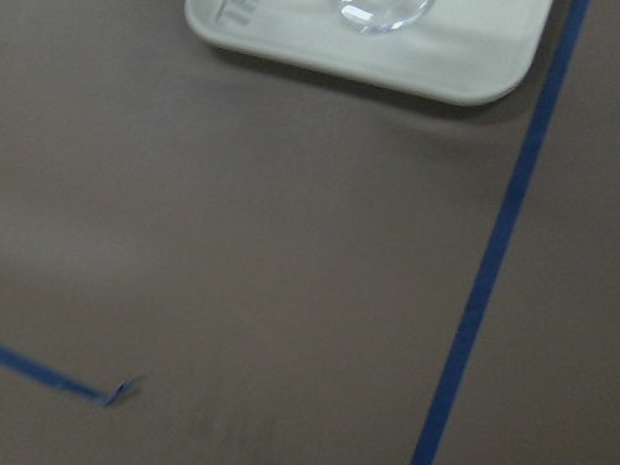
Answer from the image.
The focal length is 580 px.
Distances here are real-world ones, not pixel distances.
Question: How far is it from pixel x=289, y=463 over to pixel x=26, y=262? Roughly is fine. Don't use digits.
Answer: twenty-one centimetres

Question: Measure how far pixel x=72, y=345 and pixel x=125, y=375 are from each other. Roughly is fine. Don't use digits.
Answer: four centimetres

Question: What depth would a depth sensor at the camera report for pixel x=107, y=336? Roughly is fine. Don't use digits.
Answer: thirty-four centimetres

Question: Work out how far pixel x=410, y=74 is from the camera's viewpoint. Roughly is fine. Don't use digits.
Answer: thirty-five centimetres

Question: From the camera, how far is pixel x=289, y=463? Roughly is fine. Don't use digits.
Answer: twenty-nine centimetres

